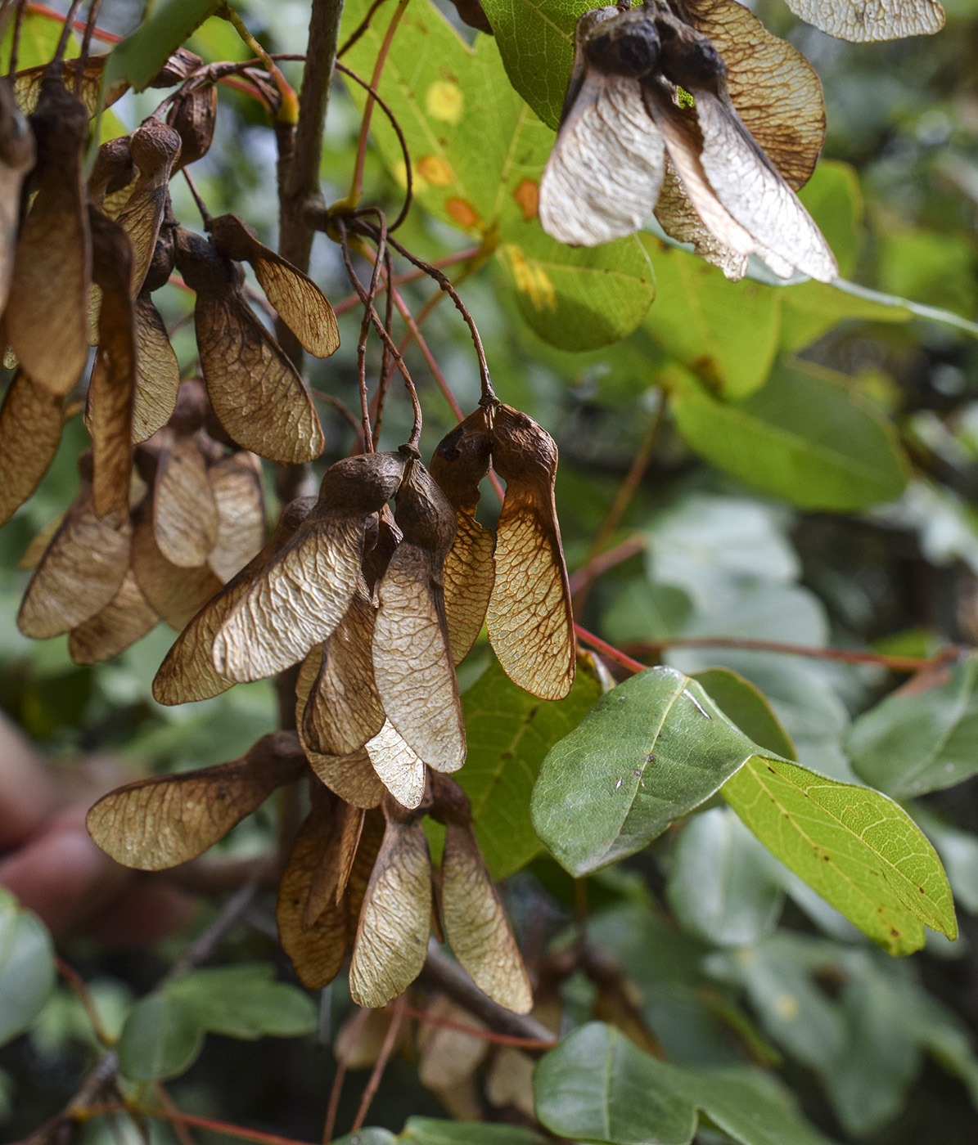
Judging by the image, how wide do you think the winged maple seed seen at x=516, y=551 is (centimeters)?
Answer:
About 0.8cm across.
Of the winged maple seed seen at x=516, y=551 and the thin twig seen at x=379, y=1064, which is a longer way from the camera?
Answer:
It would be the thin twig.
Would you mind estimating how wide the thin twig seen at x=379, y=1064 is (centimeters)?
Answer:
Close to 0.1cm.
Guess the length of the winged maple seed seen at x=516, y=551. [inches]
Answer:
I'd guess 0.8in.
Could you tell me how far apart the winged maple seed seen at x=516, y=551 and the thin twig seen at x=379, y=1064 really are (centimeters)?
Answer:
About 5.9cm.
